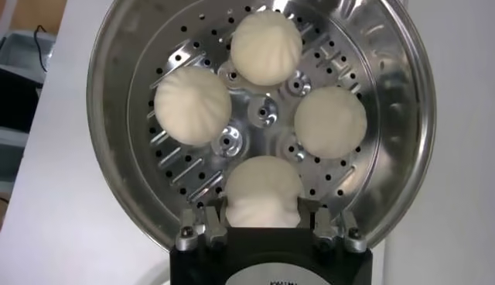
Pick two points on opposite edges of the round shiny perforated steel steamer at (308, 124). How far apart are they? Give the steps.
Actual size ≈ 28.9 cm
Edges: (89, 124), (434, 124)
Apparent size = 434 - 89 = 345 px
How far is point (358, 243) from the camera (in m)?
0.147
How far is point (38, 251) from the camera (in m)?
0.365
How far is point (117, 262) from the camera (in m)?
0.380
